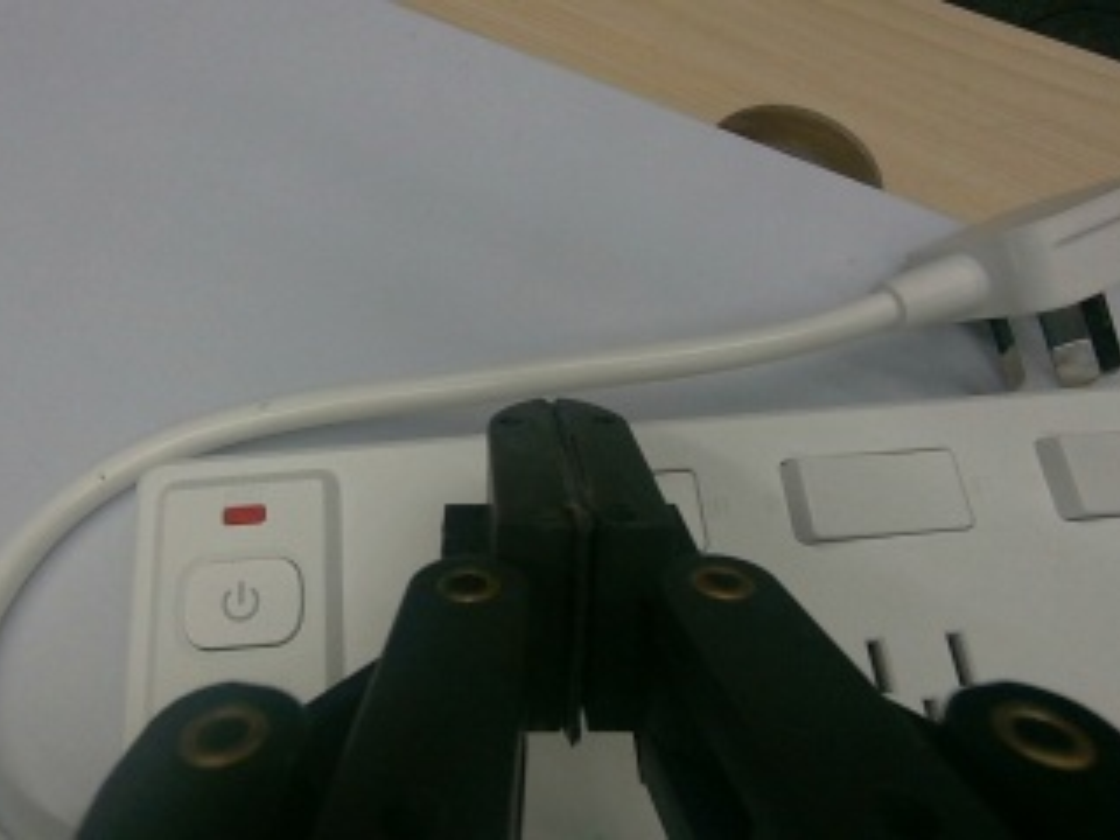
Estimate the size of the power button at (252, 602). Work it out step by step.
True size: about 1.8 cm
Edges: (182, 607), (301, 599)
Size in pixels = sqrt((301 - 182)^2 + (607 - 599)^2) = 119 px
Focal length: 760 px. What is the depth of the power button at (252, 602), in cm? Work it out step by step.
Depth = focal length * true size / size in pixels = 760 * 1.8 / 119 = 11.5 cm
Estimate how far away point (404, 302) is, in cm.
16.6
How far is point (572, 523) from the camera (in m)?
0.077
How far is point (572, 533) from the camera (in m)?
0.076
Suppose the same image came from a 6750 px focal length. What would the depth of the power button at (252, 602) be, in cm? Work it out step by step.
Depth = focal length * true size / size in pixels = 6750 * 1.8 / 119 = 102.1 cm
